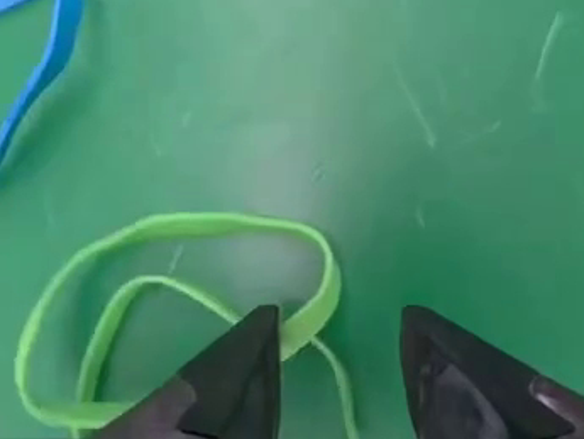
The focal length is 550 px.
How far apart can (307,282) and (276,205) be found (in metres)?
0.018

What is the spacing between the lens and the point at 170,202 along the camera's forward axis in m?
0.125

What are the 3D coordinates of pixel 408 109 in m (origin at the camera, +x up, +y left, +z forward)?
(0.023, -0.025, 0.118)

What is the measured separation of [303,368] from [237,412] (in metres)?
0.055

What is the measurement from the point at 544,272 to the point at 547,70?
42 millimetres

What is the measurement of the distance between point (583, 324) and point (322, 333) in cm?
5.3

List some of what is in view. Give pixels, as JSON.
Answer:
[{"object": "green rubber band", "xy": [175, 227]}]

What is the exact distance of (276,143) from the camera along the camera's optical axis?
0.122 meters

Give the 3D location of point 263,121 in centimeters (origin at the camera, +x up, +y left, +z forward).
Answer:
(2.2, 0.6, 12.3)

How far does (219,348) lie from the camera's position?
83 millimetres

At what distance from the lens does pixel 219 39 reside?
0.125 metres

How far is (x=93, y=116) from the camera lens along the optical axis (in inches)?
5.07

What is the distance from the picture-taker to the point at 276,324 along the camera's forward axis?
0.096 meters

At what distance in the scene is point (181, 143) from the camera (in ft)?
0.410

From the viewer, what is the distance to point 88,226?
12.7cm
